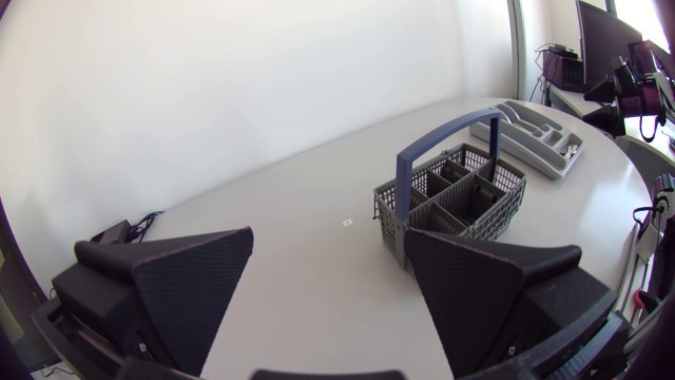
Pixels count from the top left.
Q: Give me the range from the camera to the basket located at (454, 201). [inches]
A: 13.2
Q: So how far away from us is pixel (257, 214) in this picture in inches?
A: 22.4
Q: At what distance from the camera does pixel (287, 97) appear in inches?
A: 27.9
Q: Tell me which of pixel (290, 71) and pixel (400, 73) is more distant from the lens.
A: pixel (400, 73)
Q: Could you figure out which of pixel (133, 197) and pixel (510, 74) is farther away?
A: pixel (510, 74)
